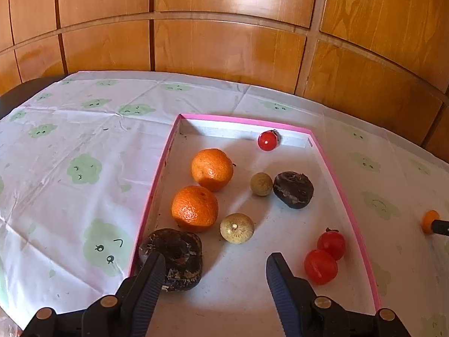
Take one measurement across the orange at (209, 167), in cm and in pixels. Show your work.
Physical size: about 4.0 cm
Edge pixels: (196, 154), (226, 184)
Size in pixels = sqrt((226 - 196)^2 + (184 - 154)^2) = 42 px
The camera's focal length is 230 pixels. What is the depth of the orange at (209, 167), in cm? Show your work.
Depth = focal length * physical size / size in pixels = 230 * 4.0 / 42 = 21.9 cm
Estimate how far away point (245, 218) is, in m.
0.18
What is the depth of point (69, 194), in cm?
22.2
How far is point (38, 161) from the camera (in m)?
0.26
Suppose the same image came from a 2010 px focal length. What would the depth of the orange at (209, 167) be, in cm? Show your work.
Depth = focal length * physical size / size in pixels = 2010 * 4.0 / 42 = 191.4 cm
